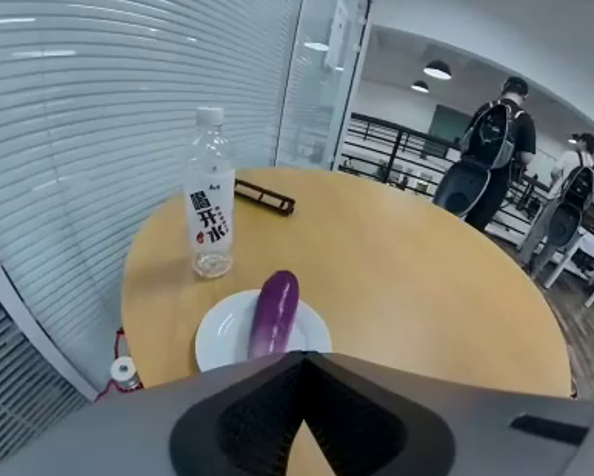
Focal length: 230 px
At which pixel can you see the eggplant, and how far away, in centimetres?
Answer: (271, 311), 24.8 cm
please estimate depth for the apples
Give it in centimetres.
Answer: No apples in this image.
